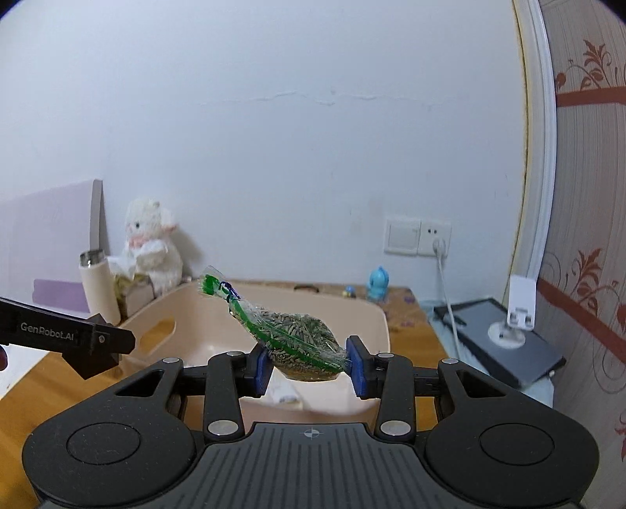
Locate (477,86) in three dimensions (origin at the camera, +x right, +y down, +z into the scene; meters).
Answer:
(0.418, -0.472, 0.532)

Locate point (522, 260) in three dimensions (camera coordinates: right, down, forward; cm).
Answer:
(60.5, -4.1, 67.4)

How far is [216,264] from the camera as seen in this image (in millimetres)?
740

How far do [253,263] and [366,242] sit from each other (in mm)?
288

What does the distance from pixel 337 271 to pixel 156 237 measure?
45.1cm

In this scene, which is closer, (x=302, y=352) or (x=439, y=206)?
(x=302, y=352)

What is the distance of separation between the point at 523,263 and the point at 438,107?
488mm

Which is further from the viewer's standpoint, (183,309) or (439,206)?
(439,206)

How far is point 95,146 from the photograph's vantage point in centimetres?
61.7

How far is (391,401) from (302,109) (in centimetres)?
66.5

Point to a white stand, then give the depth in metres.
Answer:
[513,313], 0.494 metres

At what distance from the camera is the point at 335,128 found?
0.605 metres

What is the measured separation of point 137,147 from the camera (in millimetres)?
624

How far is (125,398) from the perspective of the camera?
0.060 meters

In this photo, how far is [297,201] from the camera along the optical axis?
2.207 feet

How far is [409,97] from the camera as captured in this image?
564 mm

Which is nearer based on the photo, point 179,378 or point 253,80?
point 179,378

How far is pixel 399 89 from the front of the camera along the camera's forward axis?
55.9 centimetres
